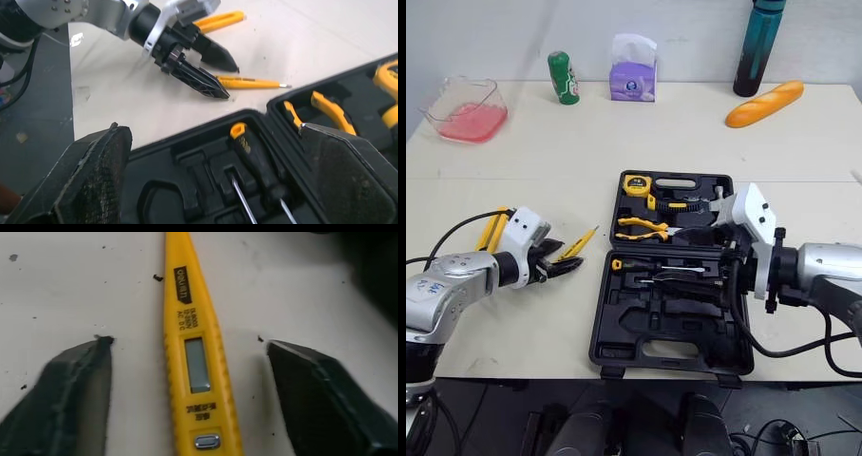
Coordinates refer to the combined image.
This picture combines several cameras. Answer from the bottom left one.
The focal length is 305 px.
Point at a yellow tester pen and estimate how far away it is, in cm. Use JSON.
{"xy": [195, 376], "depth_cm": 9.3}
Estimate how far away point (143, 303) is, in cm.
11.8
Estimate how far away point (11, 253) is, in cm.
12.6
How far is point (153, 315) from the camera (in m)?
0.12
